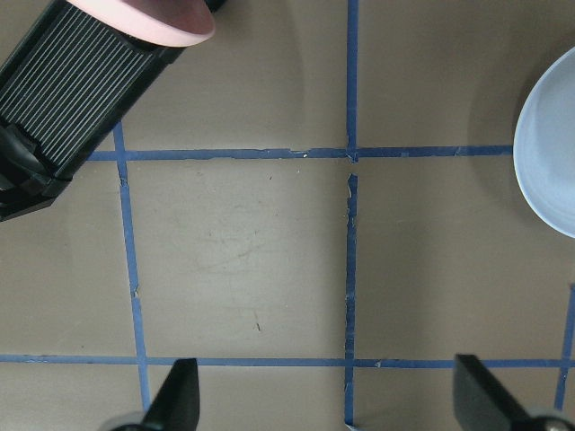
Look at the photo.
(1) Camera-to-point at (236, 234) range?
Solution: I'd estimate 44.8 cm.
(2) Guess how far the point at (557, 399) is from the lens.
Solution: It's roughly 47.4 cm from the lens.
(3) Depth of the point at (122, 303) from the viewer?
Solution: Maybe 47.1 cm.
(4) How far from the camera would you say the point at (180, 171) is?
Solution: Its depth is about 43.5 cm.
